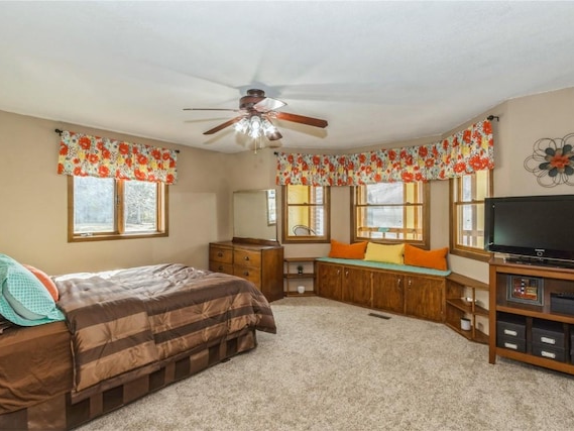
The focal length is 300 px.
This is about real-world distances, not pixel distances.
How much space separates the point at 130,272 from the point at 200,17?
2587mm

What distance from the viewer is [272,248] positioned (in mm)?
4537

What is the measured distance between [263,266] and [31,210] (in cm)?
283

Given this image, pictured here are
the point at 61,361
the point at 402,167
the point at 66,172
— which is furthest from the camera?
the point at 402,167

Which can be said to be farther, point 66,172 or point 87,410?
point 66,172

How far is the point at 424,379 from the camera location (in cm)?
242

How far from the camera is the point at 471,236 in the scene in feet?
12.1

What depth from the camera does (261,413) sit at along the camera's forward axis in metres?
2.02

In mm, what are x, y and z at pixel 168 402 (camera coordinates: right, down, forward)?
(-837, 1326, 2149)

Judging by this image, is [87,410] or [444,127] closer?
[87,410]

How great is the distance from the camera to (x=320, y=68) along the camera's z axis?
7.42ft

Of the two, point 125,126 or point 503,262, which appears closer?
point 503,262

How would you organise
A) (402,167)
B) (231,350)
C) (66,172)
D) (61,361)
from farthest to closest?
(402,167), (66,172), (231,350), (61,361)

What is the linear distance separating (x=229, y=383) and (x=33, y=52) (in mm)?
2761

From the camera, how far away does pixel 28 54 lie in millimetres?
2087

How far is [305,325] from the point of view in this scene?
3576mm

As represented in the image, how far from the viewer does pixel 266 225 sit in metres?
4.91

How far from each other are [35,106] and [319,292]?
423cm

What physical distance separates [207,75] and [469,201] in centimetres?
328

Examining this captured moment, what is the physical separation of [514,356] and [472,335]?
24.4 inches

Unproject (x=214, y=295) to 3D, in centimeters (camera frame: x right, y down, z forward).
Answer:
(-64, 70, 265)

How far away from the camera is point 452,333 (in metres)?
3.34

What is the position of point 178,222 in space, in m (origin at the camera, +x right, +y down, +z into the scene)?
(-1.70, 0.11, 4.73)
